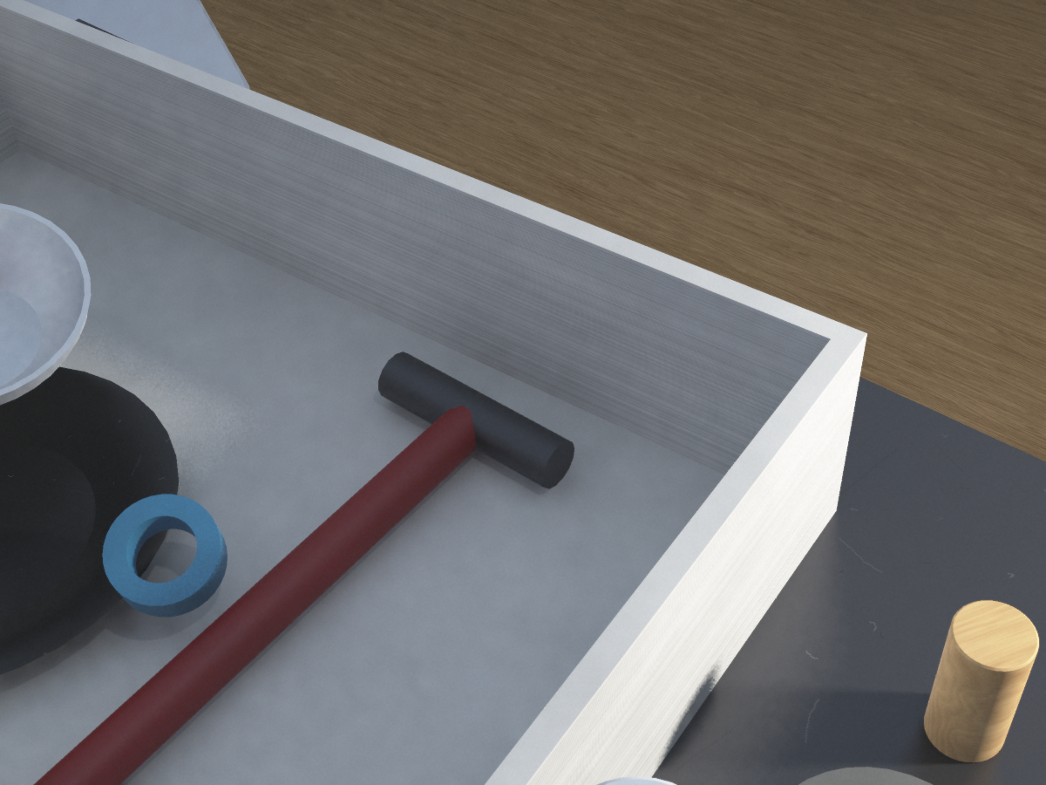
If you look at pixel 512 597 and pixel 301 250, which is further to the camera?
pixel 301 250

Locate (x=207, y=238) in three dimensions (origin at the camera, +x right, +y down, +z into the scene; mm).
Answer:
(-194, -94, 877)

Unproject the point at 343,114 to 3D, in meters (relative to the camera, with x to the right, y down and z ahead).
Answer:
(-0.324, -0.503, 2.592)

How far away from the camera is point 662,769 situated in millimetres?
613

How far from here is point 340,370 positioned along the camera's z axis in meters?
0.790

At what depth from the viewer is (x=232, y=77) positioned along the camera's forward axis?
185.4cm

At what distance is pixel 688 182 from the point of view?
2.407 m

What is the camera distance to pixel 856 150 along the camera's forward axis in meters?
2.451

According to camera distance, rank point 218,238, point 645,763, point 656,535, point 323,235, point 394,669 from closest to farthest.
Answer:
point 645,763 < point 394,669 < point 656,535 < point 323,235 < point 218,238

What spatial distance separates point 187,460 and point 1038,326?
1674mm

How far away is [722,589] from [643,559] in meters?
0.104

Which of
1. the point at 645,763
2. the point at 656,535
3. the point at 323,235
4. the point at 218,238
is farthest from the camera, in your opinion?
the point at 218,238

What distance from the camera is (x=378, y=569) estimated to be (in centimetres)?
69.2

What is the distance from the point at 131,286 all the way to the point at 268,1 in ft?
7.156

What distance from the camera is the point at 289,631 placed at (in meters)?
0.668

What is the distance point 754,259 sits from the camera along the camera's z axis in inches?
89.01

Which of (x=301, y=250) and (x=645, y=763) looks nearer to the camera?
(x=645, y=763)

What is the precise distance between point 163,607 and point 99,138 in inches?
14.20

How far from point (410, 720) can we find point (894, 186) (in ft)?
6.334

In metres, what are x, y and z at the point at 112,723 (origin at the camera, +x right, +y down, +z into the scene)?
(-0.174, 0.140, 0.608)

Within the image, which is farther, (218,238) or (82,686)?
(218,238)

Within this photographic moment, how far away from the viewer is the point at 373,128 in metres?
2.557

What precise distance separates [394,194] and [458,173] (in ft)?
0.138
